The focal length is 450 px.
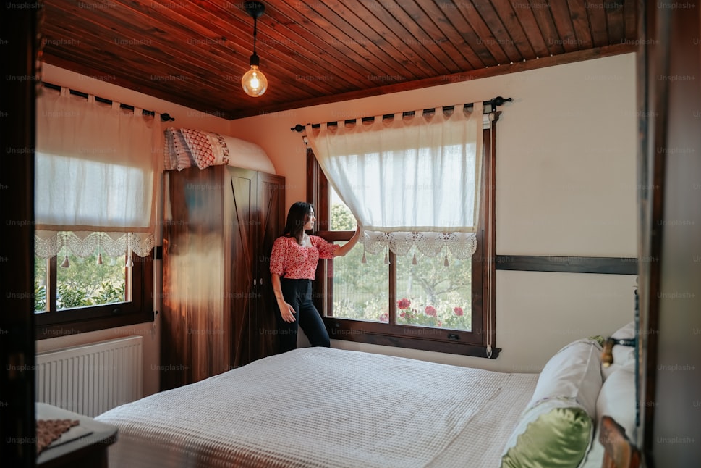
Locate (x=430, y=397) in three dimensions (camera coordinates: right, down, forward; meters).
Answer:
(0.40, 0.80, 2.22)

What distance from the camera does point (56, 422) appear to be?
91 centimetres

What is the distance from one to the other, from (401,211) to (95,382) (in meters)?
2.46

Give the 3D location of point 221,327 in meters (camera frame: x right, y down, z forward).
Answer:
(-0.97, 0.70, 3.39)

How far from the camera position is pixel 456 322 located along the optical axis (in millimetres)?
3295

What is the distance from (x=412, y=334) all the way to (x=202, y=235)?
178 cm

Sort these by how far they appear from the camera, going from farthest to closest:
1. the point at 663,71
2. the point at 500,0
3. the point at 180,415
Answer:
the point at 500,0 → the point at 180,415 → the point at 663,71

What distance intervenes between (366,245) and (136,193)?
1772 millimetres

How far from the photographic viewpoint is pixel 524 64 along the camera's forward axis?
304 cm

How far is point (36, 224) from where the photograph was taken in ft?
9.21

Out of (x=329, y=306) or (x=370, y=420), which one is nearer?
(x=370, y=420)

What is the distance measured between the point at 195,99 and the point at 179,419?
2.84 m

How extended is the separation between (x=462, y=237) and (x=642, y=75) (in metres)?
2.42

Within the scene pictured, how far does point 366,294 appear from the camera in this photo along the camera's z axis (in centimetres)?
366

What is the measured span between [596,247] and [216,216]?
2634mm

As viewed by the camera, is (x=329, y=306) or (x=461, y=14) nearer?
(x=461, y=14)

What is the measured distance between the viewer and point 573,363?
5.95 feet

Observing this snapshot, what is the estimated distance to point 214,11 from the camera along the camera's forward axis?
91.9 inches

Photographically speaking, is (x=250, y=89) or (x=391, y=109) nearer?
(x=250, y=89)

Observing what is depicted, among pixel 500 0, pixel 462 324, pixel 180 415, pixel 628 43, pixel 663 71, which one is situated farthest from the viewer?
pixel 462 324

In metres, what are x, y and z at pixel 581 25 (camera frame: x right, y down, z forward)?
(1.29, -1.16, 2.52)

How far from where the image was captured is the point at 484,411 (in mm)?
2042

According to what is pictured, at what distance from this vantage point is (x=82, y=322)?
3.16 metres
